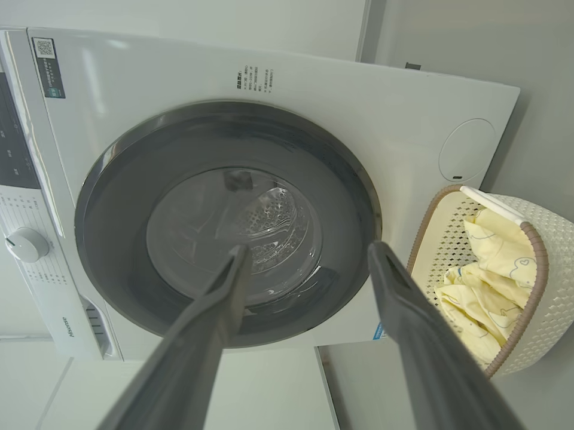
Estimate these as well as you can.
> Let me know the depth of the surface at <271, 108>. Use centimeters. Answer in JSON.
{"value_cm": 37}
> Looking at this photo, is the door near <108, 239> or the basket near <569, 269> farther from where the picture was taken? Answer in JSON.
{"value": "door"}
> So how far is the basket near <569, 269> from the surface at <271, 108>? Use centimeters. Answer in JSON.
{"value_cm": 39}
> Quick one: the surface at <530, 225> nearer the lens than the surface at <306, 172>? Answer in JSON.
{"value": true}
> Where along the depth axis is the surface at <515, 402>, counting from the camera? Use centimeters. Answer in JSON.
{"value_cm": 46}
